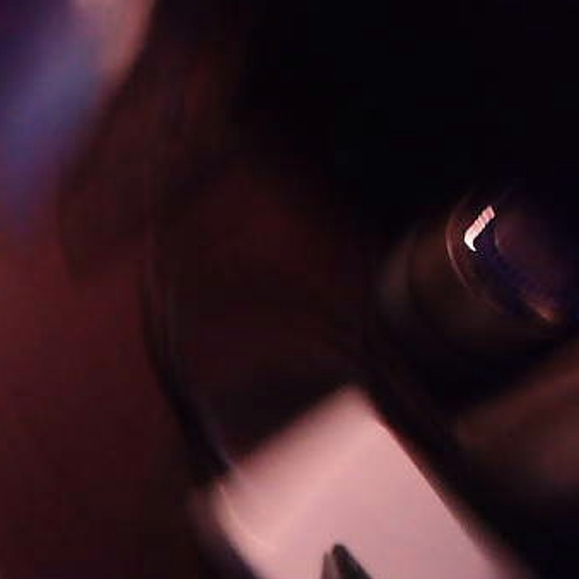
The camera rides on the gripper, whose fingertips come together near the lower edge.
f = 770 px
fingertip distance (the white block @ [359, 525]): 0.19 m
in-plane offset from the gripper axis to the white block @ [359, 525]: 0.07 m right / 0.13 m down
